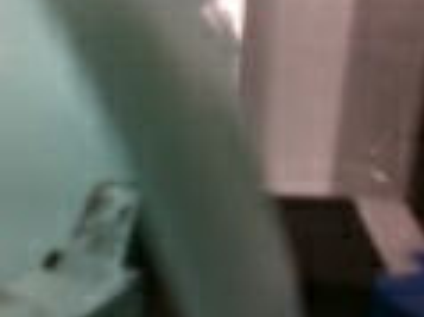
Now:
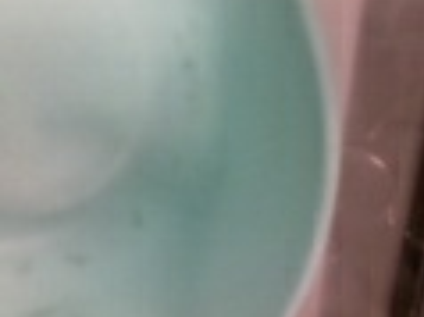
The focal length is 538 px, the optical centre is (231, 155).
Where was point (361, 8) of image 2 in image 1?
[350, 26]
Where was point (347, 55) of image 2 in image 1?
[337, 71]
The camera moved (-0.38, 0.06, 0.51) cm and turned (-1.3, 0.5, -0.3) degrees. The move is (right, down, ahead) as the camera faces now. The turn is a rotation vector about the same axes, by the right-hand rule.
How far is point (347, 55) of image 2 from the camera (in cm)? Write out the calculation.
Same point in image 1: (337, 71)
Lens distortion: small
With the camera's turn undone = (337, 71) rotated by (1.3, -0.5, 0.3) degrees = (333, 59)
Disparity in x = 333 - 347 = -14 px
Pixels from centre = 333 - 231 = 102 px
Depth = (focal length * move right - pixels from centre * move ahead) / disparity = (538 * (-0.38) - 102 * 0.51) / (-14) = (-204.44 - 52.02) / (-14) = -256.46 / (-14) = 18.3 cm
